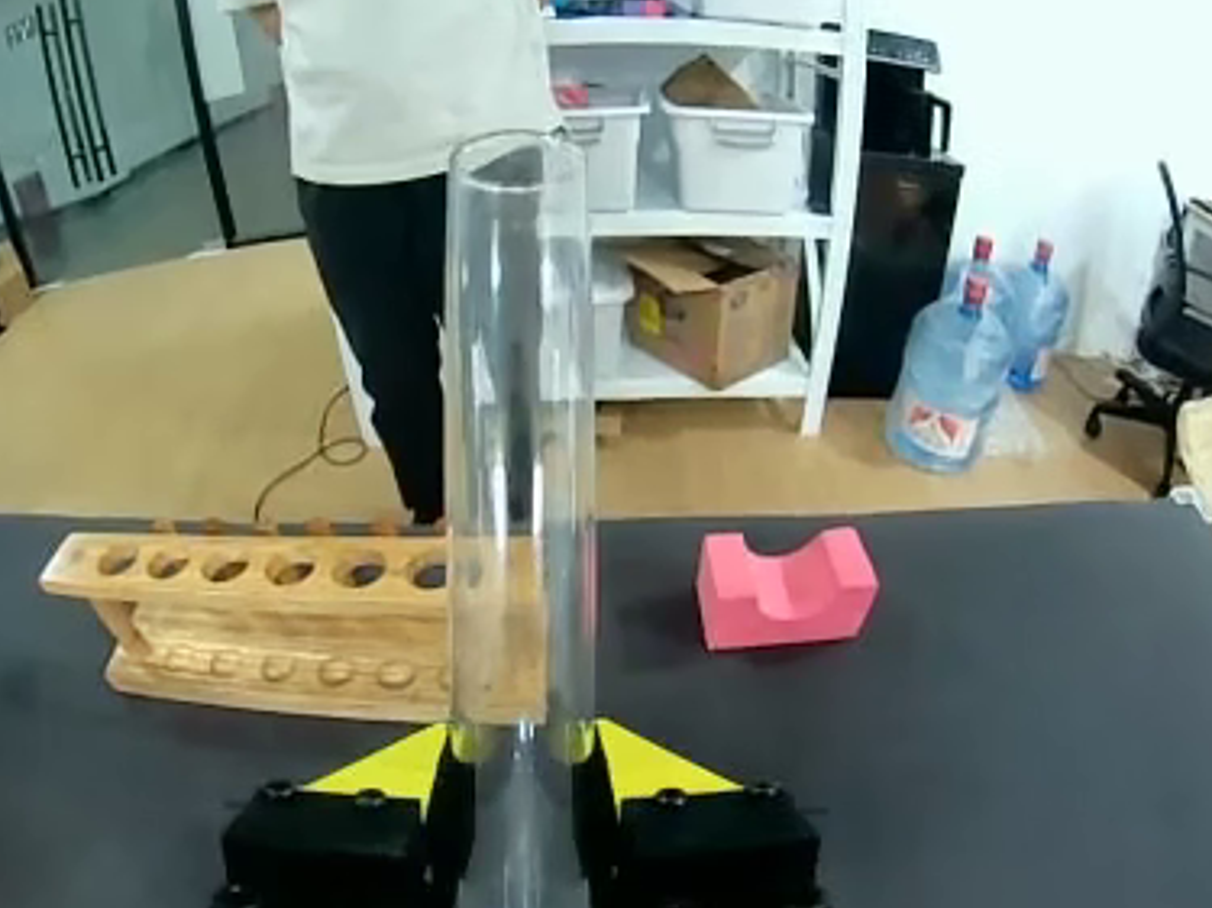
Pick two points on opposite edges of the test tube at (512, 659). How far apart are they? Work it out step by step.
Actual span ≈ 2.0 cm
Edge pixels: (454, 659), (593, 659)
Span in pixels = 593 - 454 = 139 px
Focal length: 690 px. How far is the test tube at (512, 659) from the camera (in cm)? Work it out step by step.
Depth = focal length × actual span / span in pixels = 690 × 2.0 / 139 = 9.9 cm
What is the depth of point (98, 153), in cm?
279.8
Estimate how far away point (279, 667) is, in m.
0.302
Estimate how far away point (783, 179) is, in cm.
124.7
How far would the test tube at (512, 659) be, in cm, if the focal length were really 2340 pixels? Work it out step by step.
Depth = focal length × actual span / span in pixels = 2340 × 2.0 / 139 = 33.7 cm
